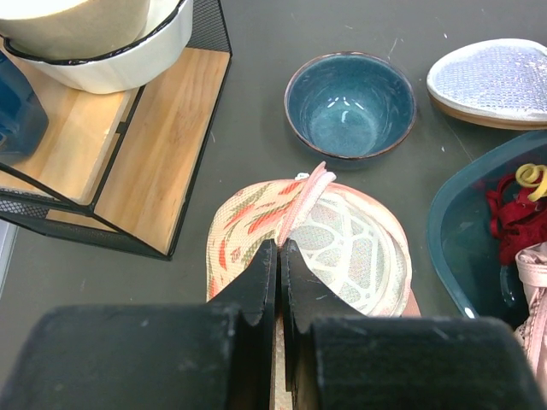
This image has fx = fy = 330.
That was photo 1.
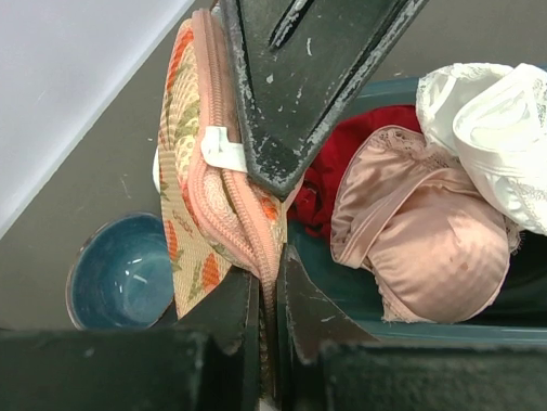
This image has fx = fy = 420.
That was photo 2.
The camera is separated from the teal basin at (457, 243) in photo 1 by 357 mm.
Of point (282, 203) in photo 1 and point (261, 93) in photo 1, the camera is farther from point (261, 93) in photo 1.
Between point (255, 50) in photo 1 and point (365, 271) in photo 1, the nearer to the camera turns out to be point (365, 271) in photo 1.
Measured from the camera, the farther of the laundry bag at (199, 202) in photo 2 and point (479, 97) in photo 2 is point (479, 97) in photo 2.
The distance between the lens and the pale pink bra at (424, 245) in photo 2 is 312 mm.
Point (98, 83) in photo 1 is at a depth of 231 mm.
